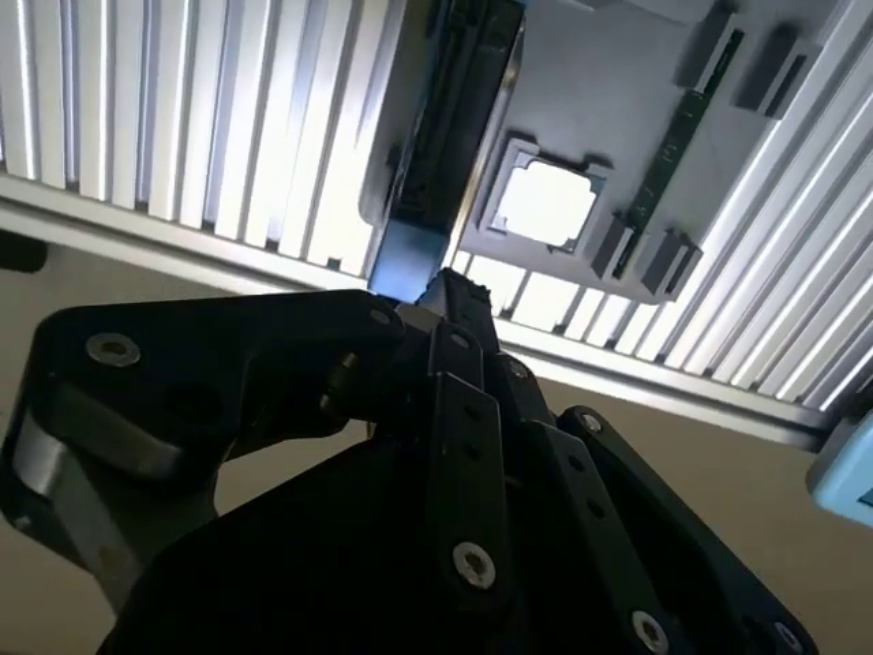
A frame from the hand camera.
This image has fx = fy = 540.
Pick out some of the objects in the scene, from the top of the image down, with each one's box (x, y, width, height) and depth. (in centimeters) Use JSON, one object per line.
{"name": "ribbed aluminum plate", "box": [0, 0, 873, 448], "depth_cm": 30.9}
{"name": "black plastic object", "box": [0, 272, 817, 383], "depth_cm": 6.9}
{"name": "light blue plastic object", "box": [806, 412, 67, 115], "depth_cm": 39.0}

